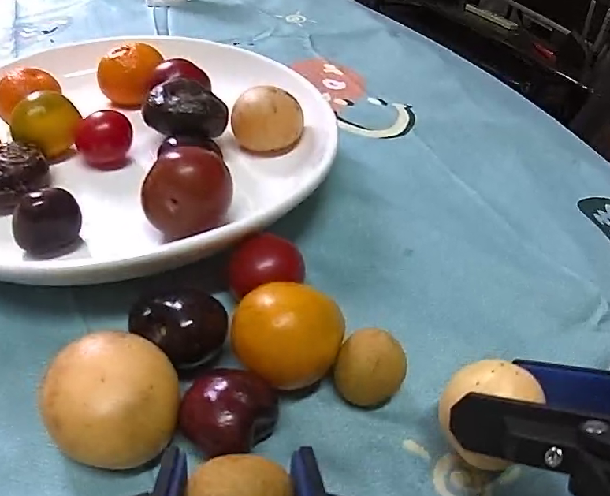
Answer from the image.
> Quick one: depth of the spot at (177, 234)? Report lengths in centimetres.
About 20.0 cm.
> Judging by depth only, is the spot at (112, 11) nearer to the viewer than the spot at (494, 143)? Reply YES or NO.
NO.
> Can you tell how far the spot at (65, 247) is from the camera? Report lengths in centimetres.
About 19.8 cm.
